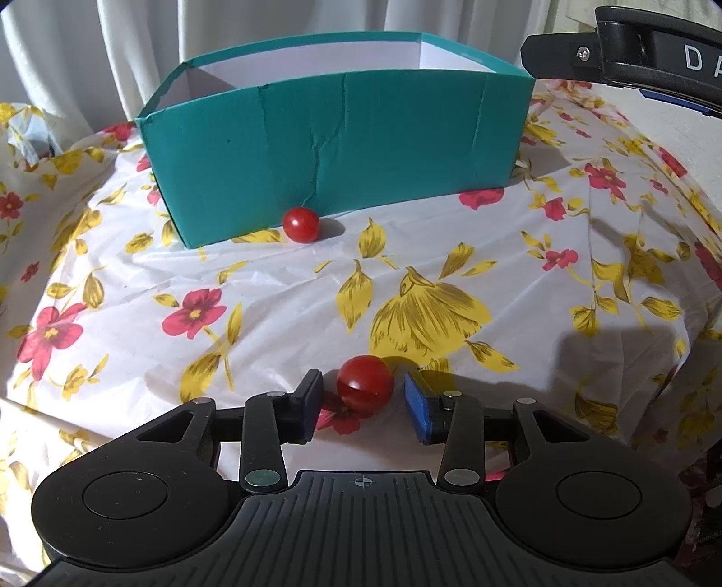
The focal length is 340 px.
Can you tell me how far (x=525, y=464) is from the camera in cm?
6.1

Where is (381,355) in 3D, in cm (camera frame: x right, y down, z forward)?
(1.0, 3.1, 17.7)

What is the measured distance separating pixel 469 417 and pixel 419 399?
0.082 ft

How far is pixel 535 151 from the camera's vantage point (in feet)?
1.10

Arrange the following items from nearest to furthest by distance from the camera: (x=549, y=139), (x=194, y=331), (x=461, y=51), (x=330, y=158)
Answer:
(x=194, y=331) → (x=330, y=158) → (x=461, y=51) → (x=549, y=139)

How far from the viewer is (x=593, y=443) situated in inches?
2.44

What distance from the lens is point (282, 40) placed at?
0.936 ft

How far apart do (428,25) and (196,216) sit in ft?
1.79

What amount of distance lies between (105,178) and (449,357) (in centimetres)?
43.0

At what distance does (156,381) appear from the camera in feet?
0.53

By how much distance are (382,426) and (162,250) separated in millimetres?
206

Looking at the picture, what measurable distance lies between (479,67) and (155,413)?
0.38 meters

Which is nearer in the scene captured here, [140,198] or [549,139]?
[140,198]

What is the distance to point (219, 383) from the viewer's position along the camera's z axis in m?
0.17

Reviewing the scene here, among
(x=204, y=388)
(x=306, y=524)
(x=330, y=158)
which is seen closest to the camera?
(x=306, y=524)

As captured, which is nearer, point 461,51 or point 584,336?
point 584,336

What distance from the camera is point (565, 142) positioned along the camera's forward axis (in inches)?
14.48

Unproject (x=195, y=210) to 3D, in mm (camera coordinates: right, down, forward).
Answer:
(-113, -60, 206)

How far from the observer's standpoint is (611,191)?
0.30 metres

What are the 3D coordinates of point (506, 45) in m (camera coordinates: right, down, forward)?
(0.320, -0.554, 0.534)

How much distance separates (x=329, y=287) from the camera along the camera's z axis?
206mm

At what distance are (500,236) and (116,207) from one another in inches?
14.16

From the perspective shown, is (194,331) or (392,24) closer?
(194,331)
